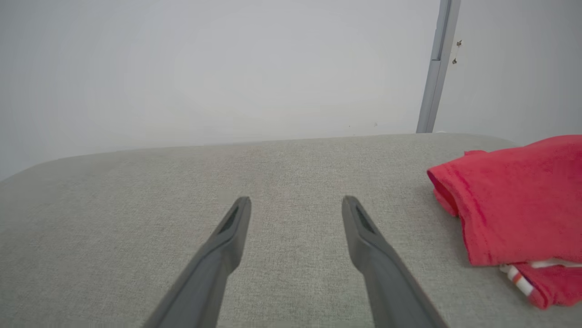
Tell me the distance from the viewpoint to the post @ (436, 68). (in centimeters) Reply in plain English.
That's 51.1cm.
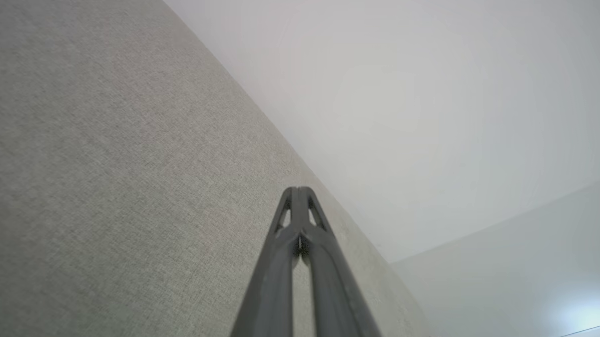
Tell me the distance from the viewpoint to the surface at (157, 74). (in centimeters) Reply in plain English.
That's 25.1cm.
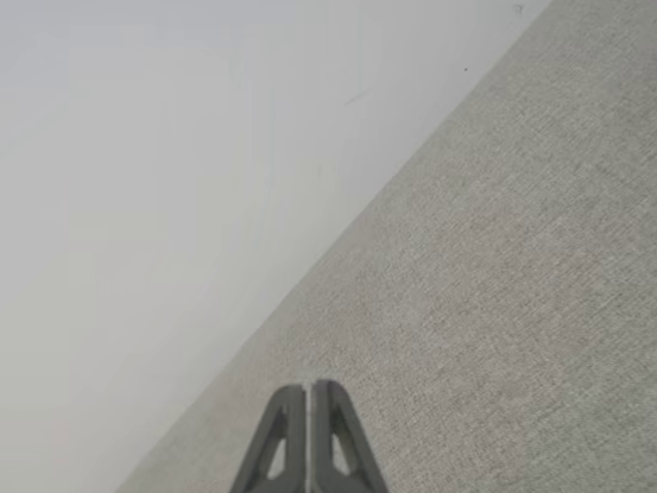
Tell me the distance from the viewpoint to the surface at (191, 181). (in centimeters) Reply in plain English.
That's 59.0cm.
